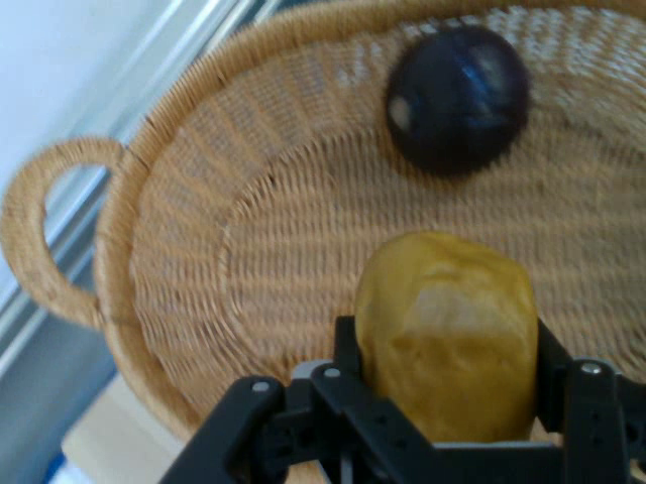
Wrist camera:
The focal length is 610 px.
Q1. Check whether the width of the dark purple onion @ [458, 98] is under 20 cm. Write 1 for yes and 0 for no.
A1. 1

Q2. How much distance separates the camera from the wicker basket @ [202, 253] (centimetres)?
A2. 38.3 cm

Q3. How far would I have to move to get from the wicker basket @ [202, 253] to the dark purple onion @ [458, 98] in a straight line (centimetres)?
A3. 18.0 cm

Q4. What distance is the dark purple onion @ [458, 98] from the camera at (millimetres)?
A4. 315 mm

